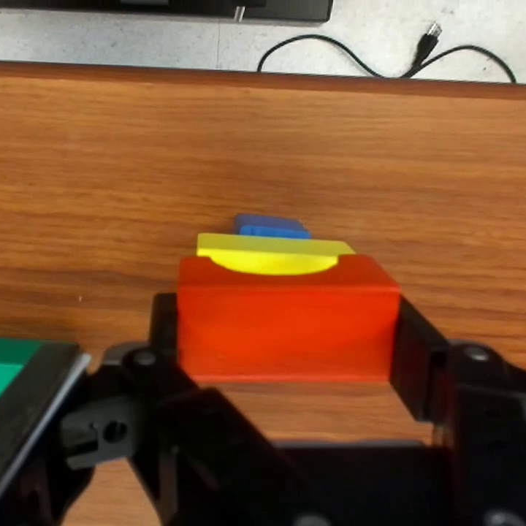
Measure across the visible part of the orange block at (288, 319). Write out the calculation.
Physical size ≈ 3.2 cm
Opposite edges: (288, 275), (288, 381)
Apparent size = 381 - 275 = 106 px
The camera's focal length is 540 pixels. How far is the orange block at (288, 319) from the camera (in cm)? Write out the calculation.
Depth = focal length * physical size / apparent size = 540 * 3.2 / 106 = 16.3 cm
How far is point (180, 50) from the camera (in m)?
0.971
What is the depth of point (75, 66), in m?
0.251
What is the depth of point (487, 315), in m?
0.270
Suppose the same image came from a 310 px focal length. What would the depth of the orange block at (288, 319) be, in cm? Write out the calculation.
Depth = focal length * physical size / apparent size = 310 * 3.2 / 106 = 9.4 cm
